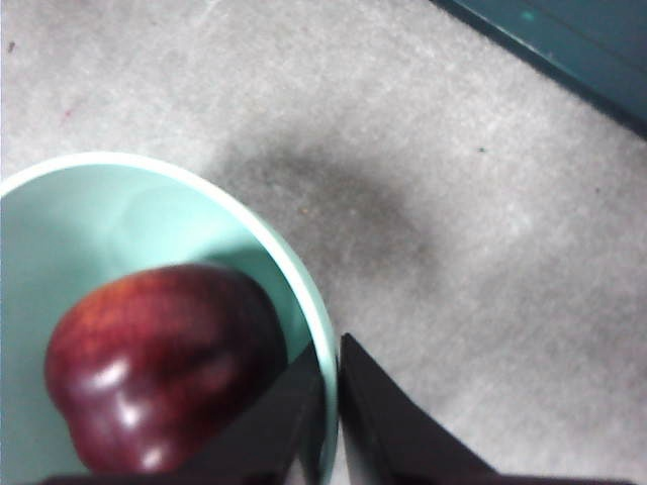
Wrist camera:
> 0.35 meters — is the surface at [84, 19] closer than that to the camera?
Yes
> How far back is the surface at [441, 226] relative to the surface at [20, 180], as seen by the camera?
Depth difference is 0.035 meters.
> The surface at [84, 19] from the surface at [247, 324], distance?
I'd say 0.150 meters.
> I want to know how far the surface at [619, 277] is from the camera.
The depth is 0.131 meters.
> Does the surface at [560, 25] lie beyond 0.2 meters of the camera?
No
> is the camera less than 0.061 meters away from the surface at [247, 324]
No
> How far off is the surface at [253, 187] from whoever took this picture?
Around 0.163 meters.
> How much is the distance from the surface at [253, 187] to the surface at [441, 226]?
Approximately 0.067 meters.
